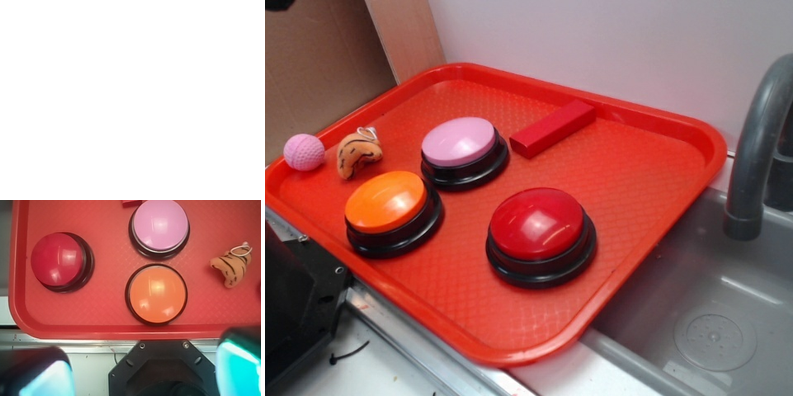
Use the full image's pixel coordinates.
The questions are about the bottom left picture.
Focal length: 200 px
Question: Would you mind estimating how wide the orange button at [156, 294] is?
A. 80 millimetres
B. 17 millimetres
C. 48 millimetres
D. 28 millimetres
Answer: A. 80 millimetres

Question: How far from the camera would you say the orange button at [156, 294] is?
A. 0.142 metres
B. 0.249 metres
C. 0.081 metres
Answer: B. 0.249 metres

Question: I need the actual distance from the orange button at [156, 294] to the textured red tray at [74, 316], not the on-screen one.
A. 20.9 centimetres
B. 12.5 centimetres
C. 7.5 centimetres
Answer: B. 12.5 centimetres

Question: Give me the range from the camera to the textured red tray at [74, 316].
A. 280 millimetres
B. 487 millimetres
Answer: A. 280 millimetres

